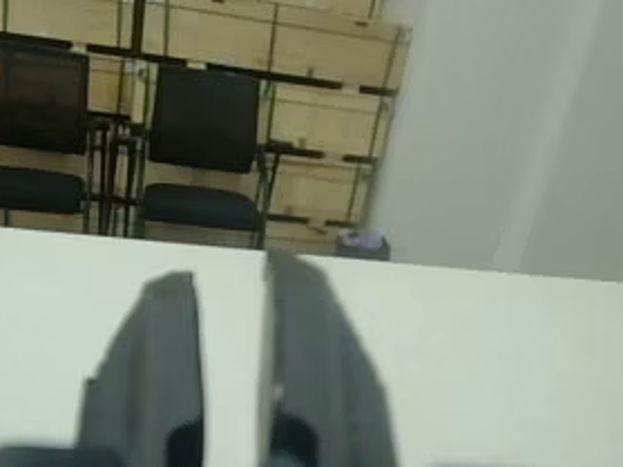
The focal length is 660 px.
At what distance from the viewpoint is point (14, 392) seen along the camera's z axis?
13.12 inches

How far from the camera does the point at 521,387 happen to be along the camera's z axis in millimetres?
459

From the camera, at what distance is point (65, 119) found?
239.4 cm

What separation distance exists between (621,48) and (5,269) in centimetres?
262.9

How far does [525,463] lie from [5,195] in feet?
6.778

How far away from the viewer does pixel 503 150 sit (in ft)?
9.080

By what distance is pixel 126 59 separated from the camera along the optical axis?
102.68 inches

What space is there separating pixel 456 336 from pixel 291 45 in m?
2.354

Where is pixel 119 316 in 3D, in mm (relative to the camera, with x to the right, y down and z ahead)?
(-141, 60, 471)

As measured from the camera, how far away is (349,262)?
2.389 feet

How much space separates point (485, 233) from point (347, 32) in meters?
0.970

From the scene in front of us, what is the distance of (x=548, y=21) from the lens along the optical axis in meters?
2.697

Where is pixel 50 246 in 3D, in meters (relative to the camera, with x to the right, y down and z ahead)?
(-0.247, 0.011, 0.608)

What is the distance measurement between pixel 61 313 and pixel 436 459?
27.5cm

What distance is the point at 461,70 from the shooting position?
9.033 ft

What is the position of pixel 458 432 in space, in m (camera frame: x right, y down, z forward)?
(0.085, 0.114, 0.378)

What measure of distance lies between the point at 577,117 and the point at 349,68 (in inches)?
34.54

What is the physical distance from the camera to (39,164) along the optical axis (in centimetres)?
246.4
